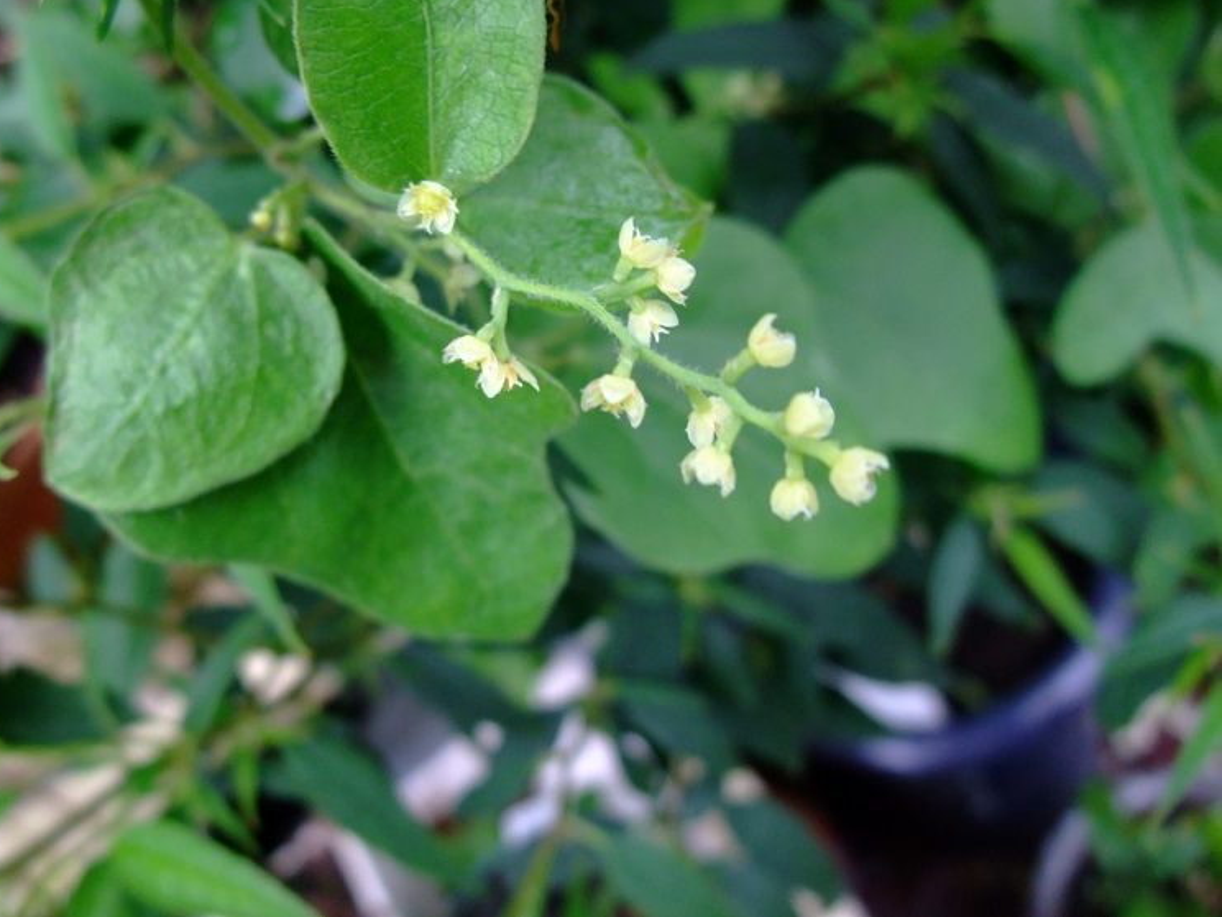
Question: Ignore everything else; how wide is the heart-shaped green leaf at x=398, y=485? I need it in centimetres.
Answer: About 2.9 centimetres, judging by the image.

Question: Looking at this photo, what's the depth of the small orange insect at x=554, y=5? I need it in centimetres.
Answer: Maybe 16.9 centimetres.

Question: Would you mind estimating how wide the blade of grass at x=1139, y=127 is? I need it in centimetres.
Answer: roughly 0.7 centimetres

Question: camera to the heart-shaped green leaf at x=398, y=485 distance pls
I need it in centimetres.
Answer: Roughly 16.9 centimetres from the viewpoint.

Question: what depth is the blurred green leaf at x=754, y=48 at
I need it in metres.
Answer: 0.230 metres from the camera.

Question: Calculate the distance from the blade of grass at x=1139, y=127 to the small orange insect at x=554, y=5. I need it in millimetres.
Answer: roughly 74 millimetres

